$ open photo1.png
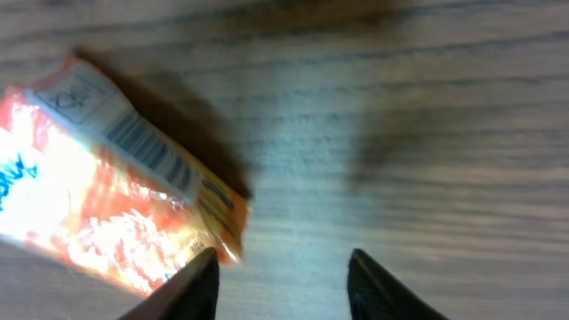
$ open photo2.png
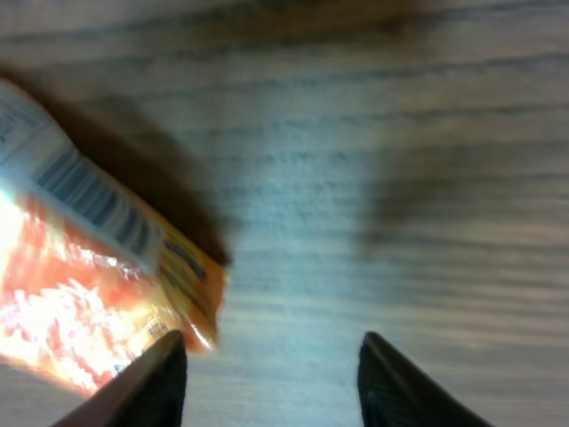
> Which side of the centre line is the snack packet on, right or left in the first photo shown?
left
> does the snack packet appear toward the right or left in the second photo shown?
left
